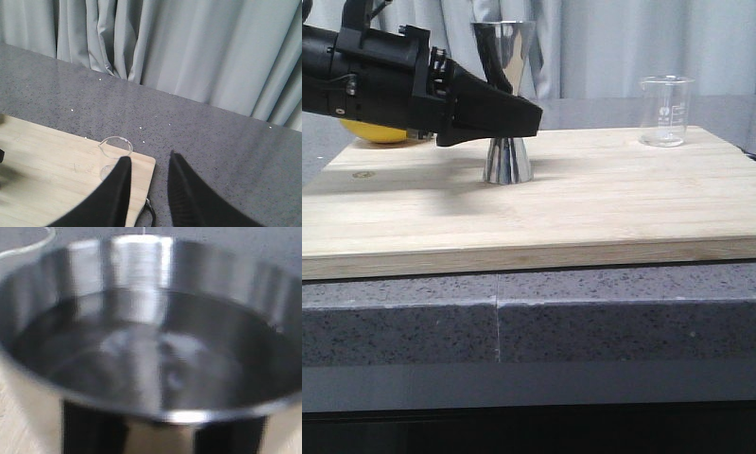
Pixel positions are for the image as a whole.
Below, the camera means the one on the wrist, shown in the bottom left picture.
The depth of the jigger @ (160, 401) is 10.6 cm.
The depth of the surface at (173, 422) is 6.2 cm.
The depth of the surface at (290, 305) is 10.5 cm.
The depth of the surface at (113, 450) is 6.8 cm.
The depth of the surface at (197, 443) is 6.6 cm.
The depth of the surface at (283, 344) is 10.4 cm.
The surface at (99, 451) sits 6.9 cm from the camera.
